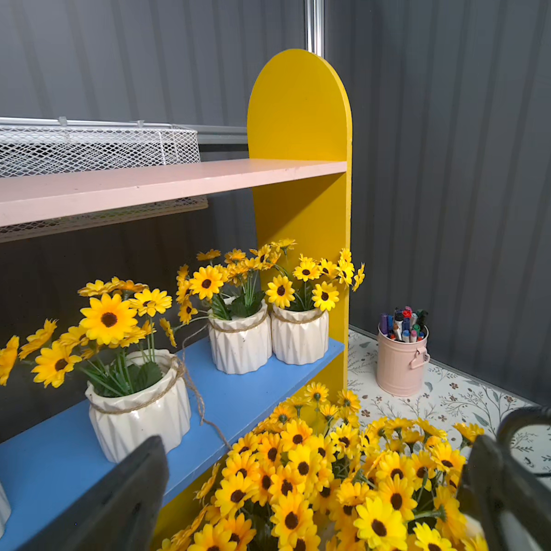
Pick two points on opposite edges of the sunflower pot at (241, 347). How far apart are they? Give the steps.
Actual size ~ 8.6 cm
Opposite edges: (210, 346), (271, 333)
Apparent size = sqrt((271 - 210)**2 + (346 - 333)**2) = 62 px
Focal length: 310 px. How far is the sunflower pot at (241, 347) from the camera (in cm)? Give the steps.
Distance from the camera = focal length * actual size / apparent size = 310 * 8.6 / 62 = 43.0 cm
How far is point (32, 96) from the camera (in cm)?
40.4
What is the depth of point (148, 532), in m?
0.09
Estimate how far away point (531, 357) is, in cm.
62.1
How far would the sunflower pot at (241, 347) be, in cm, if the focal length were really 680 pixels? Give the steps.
Distance from the camera = focal length * actual size / apparent size = 680 * 8.6 / 62 = 94.3 cm
